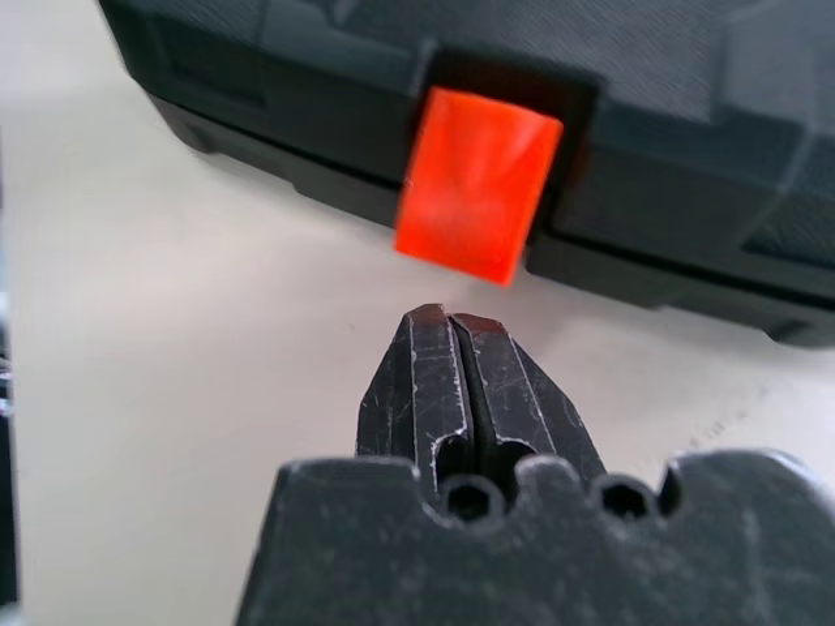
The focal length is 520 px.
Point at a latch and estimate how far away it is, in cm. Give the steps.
Pixel: (478, 183)
Endpoints: (446, 266), (499, 100)
Size in pixels = sqrt((499 - 446)**2 + (266 - 100)**2) = 174 px
True size ~ 3.6 cm
Depth = focal length * true size / size in pixels = 520 * 3.6 / 174 = 10.8 cm
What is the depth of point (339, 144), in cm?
13.1
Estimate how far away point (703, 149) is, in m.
0.100
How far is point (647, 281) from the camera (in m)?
0.133
